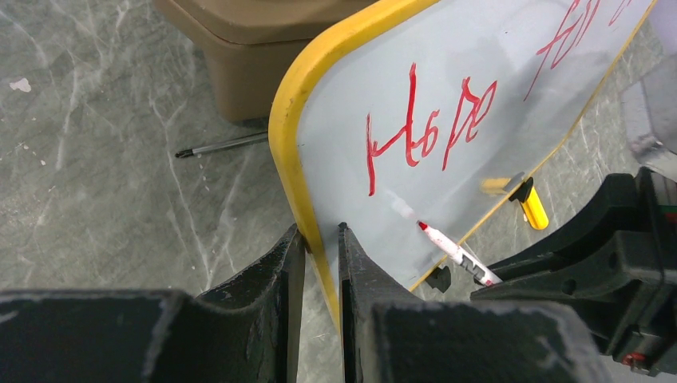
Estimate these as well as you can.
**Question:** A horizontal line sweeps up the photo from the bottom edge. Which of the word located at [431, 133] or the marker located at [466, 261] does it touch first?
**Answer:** the marker

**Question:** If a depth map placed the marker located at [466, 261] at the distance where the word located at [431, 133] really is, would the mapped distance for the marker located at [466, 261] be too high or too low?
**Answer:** too low

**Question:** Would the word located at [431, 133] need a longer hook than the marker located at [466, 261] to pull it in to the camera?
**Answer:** no

